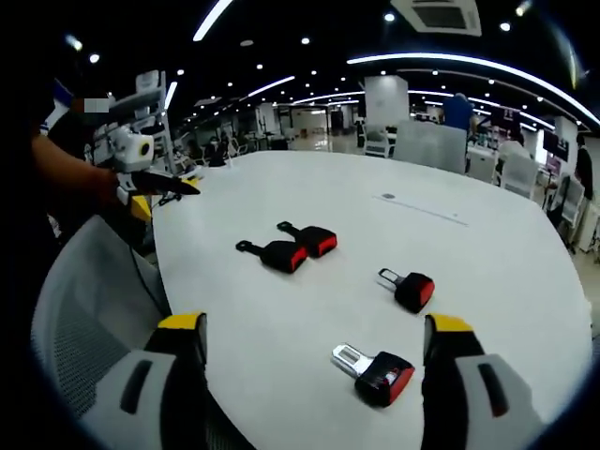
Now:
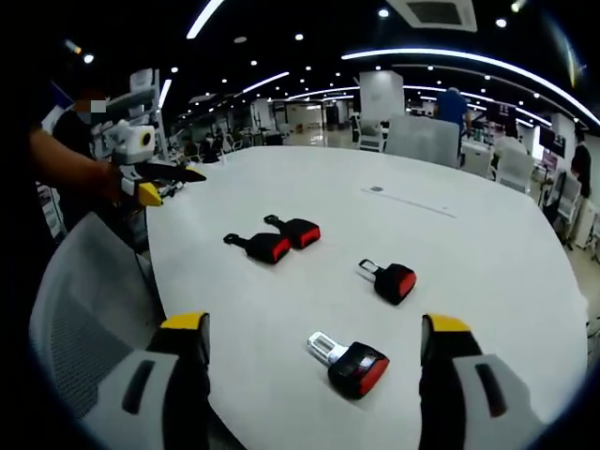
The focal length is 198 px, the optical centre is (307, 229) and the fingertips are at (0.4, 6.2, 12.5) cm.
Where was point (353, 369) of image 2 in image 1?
[382, 379]
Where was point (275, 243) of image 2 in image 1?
[292, 251]
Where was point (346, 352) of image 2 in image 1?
[372, 363]
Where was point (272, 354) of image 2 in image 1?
[294, 366]
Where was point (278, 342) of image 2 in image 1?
[300, 354]
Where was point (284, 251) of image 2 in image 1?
[301, 260]
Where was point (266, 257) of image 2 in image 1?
[283, 266]
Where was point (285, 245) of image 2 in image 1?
[302, 253]
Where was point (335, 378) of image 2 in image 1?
[362, 388]
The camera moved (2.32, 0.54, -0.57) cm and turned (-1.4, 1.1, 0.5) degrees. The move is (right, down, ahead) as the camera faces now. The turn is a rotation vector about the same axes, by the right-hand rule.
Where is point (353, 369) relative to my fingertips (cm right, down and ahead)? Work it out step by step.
Match in image 1: (382, 379)
Lens distortion: too large to triangulate
Estimated depth ≈ 14.3 cm
Right of the camera ≈ 4.2 cm
Down from the camera ≈ 12.7 cm
Offset = (right, down, depth) − fingertips = (4.2, 12.7, 14.3) − (0.4, 6.2, 12.5) = (3.8, 6.5, 1.8) cm
Is that point where the fingertips would close? no
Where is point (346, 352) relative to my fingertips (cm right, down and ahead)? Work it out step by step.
Match in image 1: (372, 363)
Lens distortion: too large to triangulate
Estimated depth ≈ 16.4 cm
Right of the camera ≈ 3.8 cm
Down from the camera ≈ 12.1 cm
Offset = (right, down, depth) − fingertips = (3.8, 12.1, 16.4) − (0.4, 6.2, 12.5) = (3.4, 5.9, 3.9) cm
Is that point where the fingertips would close? no
